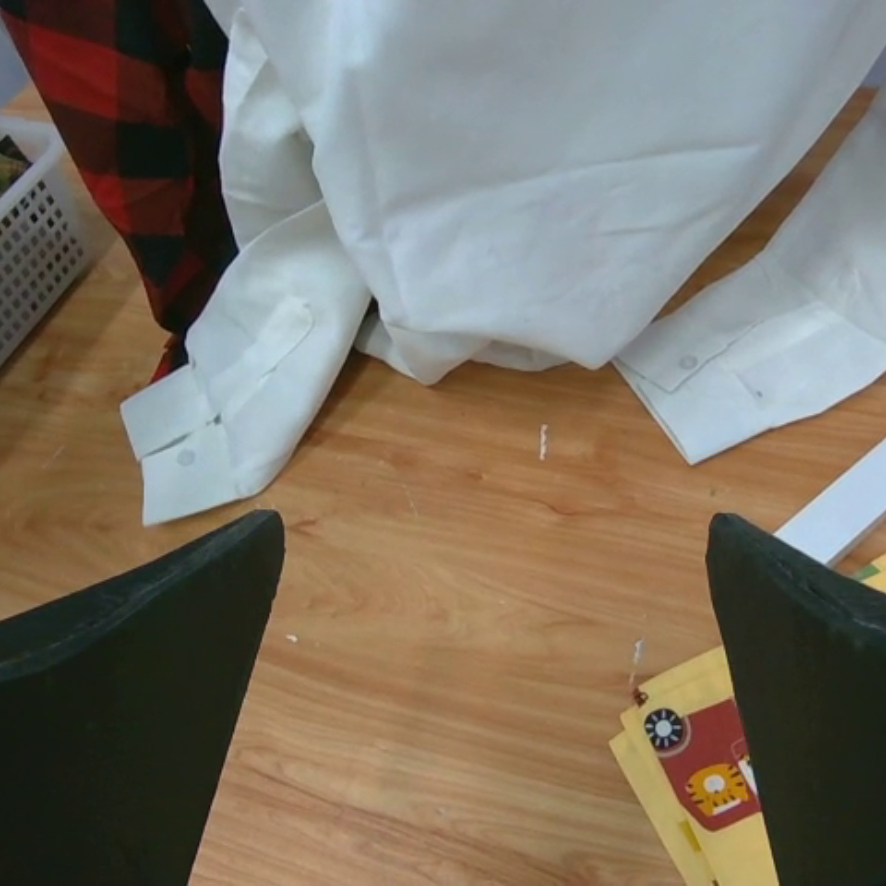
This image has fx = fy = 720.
Query: Compute the lateral displacement of the plaid shirt at <128, 72> from the center of the fingertips. Give it in m. Tell me briefly.
Result: Probably 0.19 m left.
Query: From the tips of the fingers, how far forward along the approach axis is the plaid shirt at <128, 72> in m? Tell me briefly.
Result: Around 0.29 m to go.
